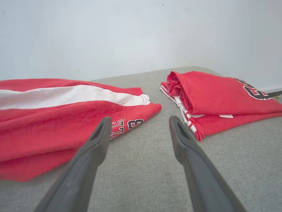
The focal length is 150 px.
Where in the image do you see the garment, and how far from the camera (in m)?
[30,123], 0.187 m

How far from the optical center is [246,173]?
17.0 cm

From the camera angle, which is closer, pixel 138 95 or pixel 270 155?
pixel 270 155

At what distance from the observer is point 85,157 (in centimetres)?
7.3

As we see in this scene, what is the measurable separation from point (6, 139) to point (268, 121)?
395 millimetres

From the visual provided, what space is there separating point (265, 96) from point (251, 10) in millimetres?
548

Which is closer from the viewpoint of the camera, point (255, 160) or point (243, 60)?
point (255, 160)

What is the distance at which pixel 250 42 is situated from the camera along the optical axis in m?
0.670

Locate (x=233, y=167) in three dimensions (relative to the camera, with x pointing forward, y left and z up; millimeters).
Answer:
(178, -122, -81)

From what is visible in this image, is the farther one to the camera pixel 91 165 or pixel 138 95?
pixel 138 95

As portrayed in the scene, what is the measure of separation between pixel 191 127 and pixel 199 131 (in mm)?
14

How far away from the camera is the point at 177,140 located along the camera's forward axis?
91mm

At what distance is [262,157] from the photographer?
18.6 cm

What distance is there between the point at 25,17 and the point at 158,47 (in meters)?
0.500

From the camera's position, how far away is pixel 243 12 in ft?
1.995

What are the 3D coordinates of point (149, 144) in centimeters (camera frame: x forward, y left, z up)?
(21.8, -1.3, -5.9)

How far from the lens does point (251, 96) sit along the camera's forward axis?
271 millimetres

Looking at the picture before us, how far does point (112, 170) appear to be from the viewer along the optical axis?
18.9 centimetres
